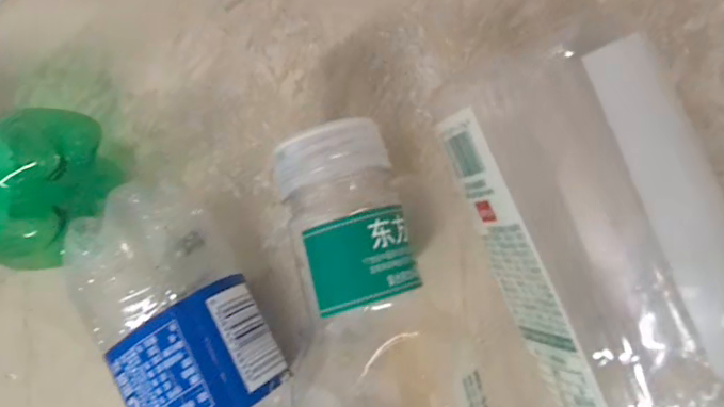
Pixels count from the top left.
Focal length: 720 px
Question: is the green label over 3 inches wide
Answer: No

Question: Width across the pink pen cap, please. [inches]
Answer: I don't see the pink pen cap anywhere in the frame.

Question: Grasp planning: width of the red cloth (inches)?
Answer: I don't see the red cloth anywhere in the frame.

